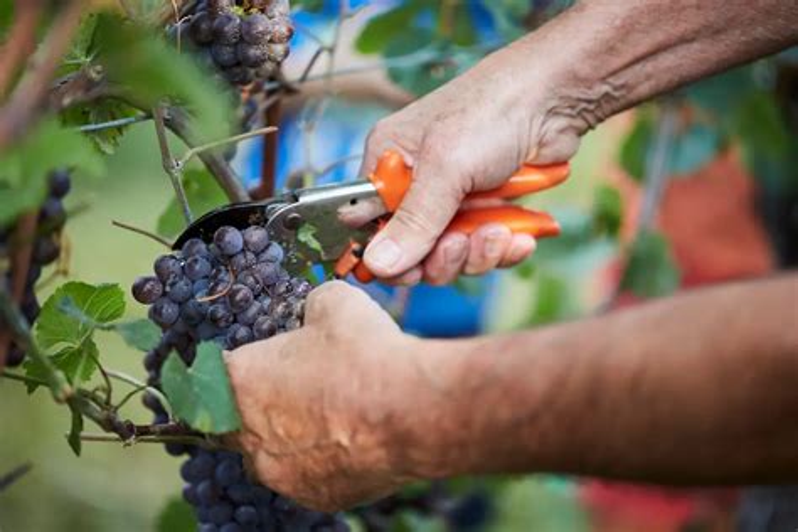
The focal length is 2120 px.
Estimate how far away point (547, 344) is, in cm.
91.2
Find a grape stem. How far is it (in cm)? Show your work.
Location: (172, 165)
Opposite edges: (155, 106), (189, 224)
Apparent size = √((189 − 155)² + (224 − 106)²) = 123 px
Physical size ≈ 6.0 cm
Distance = focal length × physical size ÷ apparent size = 2120 × 6.0 ÷ 123 = 103.4 cm
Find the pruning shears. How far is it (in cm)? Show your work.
Location: (386, 186)
Opposite edges: (177, 239), (564, 179)
Apparent size = √((564 − 177)² + (239 − 179)²) = 392 px
Physical size ≈ 21.0 cm
Distance = focal length × physical size ÷ apparent size = 2120 × 21.0 ÷ 392 = 113.6 cm
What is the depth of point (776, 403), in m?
0.88
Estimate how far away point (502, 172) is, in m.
1.18
